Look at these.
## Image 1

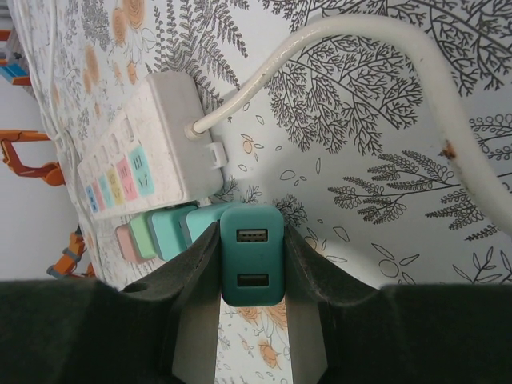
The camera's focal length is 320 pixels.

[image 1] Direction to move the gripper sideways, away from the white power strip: right.
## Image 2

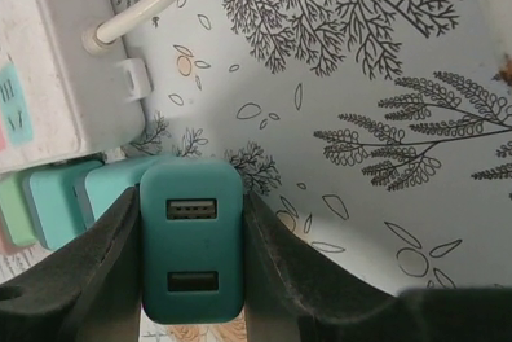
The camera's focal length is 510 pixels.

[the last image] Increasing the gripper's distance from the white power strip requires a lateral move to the right.
